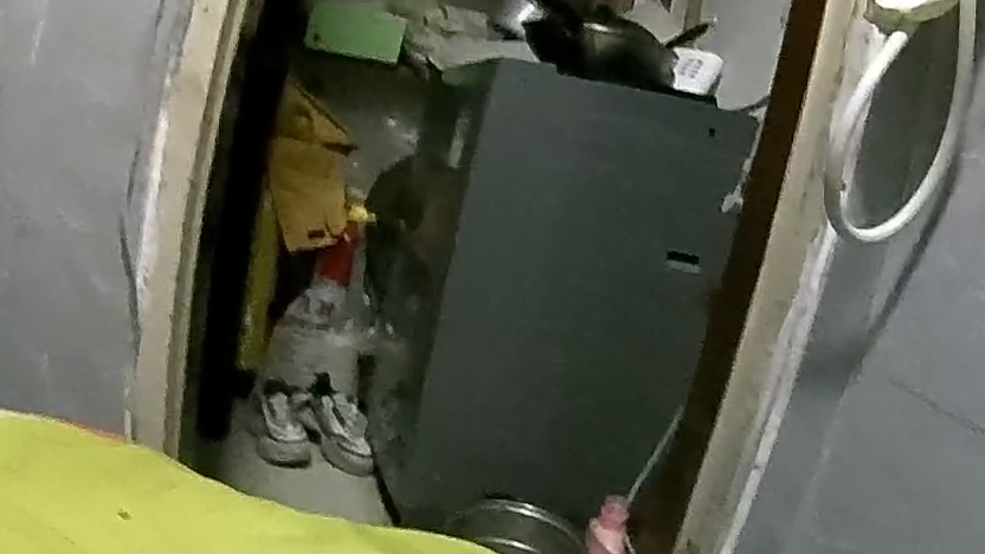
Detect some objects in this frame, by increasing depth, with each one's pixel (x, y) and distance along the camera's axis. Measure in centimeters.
gray cabinet: [546, 264]; 113.3 cm
sneaker: [282, 437]; 145.7 cm
sneaker: [339, 425]; 150.9 cm
green box: [351, 30]; 160.7 cm

